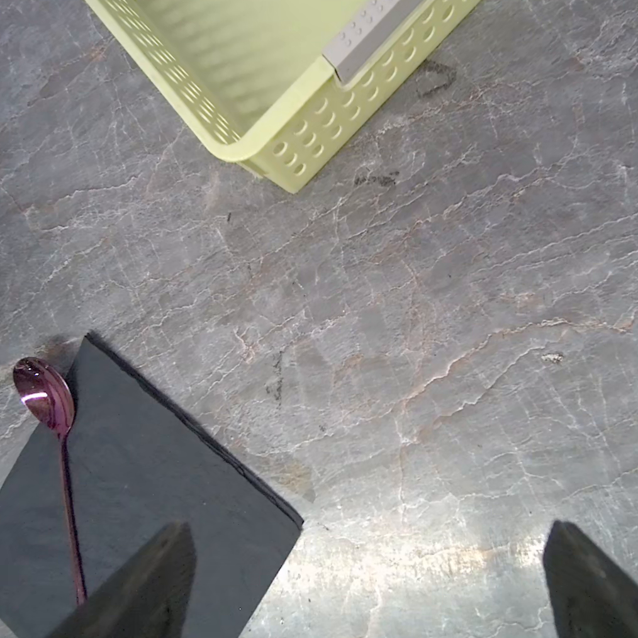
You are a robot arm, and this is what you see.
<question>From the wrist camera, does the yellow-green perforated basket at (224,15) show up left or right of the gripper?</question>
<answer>left</answer>
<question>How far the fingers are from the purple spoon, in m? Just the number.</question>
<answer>0.298</answer>
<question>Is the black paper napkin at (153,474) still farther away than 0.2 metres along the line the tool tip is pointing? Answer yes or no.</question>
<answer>No</answer>
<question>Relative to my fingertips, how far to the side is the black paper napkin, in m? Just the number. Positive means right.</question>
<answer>-0.142</answer>
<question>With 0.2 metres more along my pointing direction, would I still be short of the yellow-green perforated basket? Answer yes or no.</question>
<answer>Yes</answer>
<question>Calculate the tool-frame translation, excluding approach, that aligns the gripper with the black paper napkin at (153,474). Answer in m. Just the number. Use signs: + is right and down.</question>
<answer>-0.142, 0.136</answer>
